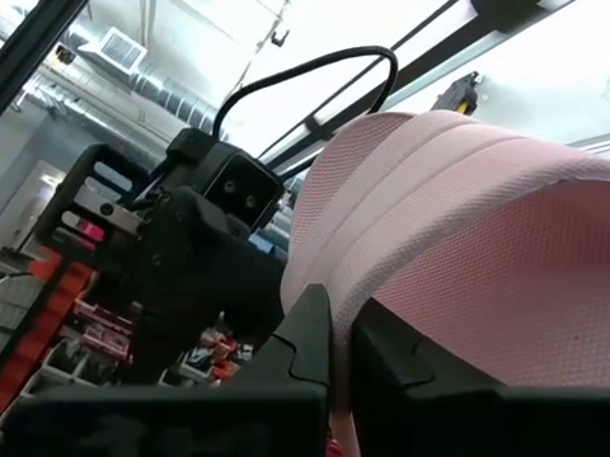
camera to point [43, 19] distance pls
The camera is separated from point [43, 19] by 0.52m.
Is point [60, 338] more than 4.3m from where the picture was taken? Write 1 for yes and 0 for no.
0
Distance of point [465, 206] from the lens?
The z-distance from the camera to point [465, 206] is 0.08m.
Compute the depth of point [501, 33] in camera coordinates.
The photo places point [501, 33] at a depth of 1.18m.
